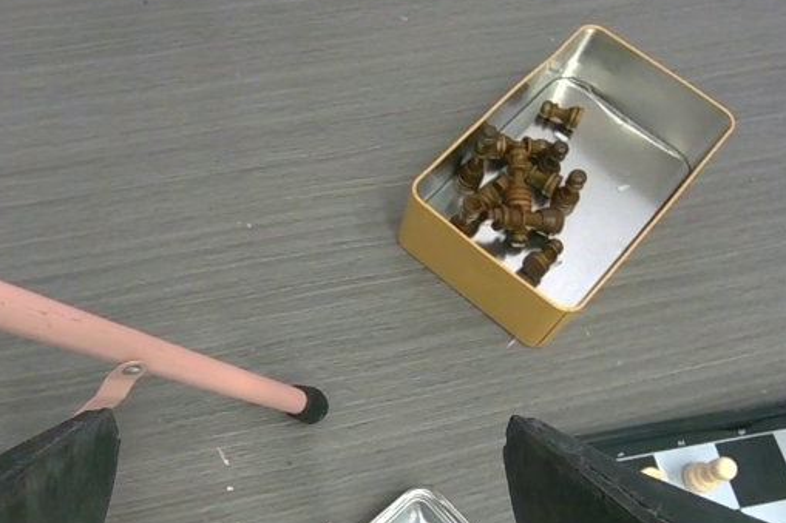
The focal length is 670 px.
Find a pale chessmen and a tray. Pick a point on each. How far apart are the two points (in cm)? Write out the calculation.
Pale chessmen: pixel (709, 474), depth ≈ 33.1 cm
Tray: pixel (655, 127), depth ≈ 45.6 cm
Gap in the image plane ≈ 21.8 cm
Depth gap = 45.6 - 33.1 = 12.5 cm
Distance = sqrt(gap in the image plane^2 + depth gap^2) = sqrt(21.8^2 + 12.5^2) = 25.1 cm
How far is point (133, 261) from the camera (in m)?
0.401
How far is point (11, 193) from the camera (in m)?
0.414
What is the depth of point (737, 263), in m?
0.427
